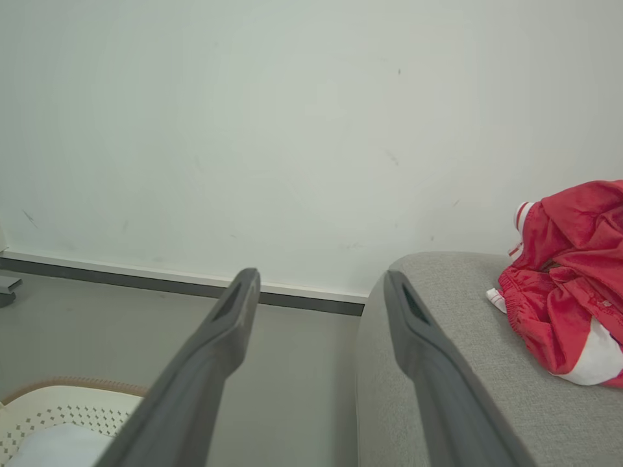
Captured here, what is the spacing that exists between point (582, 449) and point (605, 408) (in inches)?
1.89

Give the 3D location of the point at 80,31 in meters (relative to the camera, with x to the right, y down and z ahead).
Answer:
(-0.453, -0.398, 0.647)

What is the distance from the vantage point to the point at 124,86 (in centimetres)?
68.2

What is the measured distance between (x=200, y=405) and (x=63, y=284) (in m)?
1.044

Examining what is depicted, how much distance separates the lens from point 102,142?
2.407ft

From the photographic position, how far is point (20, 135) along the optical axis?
29.37 inches

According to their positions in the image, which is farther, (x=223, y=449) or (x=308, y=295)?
(x=308, y=295)

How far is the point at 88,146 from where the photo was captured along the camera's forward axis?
0.741m

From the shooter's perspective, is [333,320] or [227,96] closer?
[227,96]

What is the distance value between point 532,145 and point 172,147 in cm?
76.0

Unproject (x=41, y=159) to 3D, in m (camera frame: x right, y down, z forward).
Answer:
(-0.637, -0.174, 0.766)

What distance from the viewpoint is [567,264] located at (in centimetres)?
30.1

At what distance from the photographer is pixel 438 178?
2.246ft

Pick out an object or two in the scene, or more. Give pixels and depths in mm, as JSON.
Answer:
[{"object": "red clothing", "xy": [612, 292], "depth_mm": 261}]

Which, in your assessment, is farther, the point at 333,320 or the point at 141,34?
the point at 333,320

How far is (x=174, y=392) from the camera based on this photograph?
2.50 inches

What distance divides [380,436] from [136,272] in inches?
30.44

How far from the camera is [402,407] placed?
299 mm
